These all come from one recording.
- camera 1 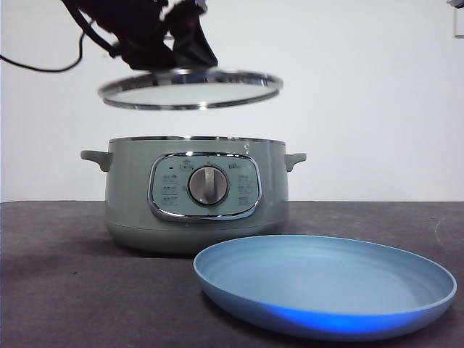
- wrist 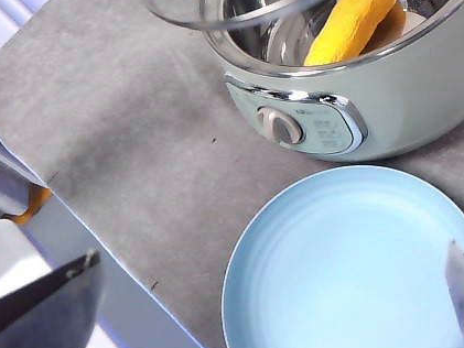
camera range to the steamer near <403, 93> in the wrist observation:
0.34 meters
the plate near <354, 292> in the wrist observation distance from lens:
0.37 meters
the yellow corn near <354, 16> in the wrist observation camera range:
0.41 meters
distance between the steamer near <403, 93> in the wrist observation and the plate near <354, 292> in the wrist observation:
0.15 meters
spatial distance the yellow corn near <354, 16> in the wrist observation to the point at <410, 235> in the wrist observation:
0.19 meters
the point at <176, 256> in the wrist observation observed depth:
0.47 meters
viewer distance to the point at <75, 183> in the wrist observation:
0.59 meters
